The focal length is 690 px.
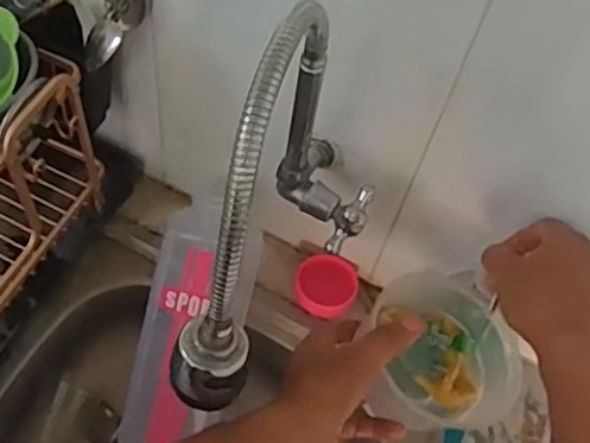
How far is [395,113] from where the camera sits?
549mm

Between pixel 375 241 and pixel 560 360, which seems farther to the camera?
pixel 375 241

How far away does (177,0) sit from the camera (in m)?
0.554

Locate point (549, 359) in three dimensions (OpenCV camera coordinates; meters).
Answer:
(0.150, 0.083, 0.451)

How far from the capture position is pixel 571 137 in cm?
52.3

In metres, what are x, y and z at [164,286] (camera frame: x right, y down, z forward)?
(-0.124, 0.062, 0.645)

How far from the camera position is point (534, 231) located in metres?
0.541

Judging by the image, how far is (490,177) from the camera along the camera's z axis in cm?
57.4

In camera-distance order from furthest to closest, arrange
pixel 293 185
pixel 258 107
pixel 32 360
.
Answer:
pixel 32 360, pixel 293 185, pixel 258 107

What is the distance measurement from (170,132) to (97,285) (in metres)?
0.189

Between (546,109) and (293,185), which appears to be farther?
(293,185)

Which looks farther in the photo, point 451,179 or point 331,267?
point 331,267

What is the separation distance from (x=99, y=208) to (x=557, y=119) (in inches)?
17.15

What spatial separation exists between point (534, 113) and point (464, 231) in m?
0.134

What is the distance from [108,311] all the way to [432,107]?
404 millimetres

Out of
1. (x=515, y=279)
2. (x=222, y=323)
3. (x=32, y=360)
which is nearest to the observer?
(x=222, y=323)

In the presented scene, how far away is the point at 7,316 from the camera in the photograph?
641 mm

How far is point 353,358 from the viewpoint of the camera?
1.615 ft

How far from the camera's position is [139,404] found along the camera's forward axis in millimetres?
673

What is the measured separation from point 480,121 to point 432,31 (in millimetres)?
88

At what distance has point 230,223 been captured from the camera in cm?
36.3

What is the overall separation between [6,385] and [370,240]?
39.7 cm

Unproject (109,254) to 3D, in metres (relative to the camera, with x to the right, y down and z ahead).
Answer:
(-0.213, 0.039, 0.773)
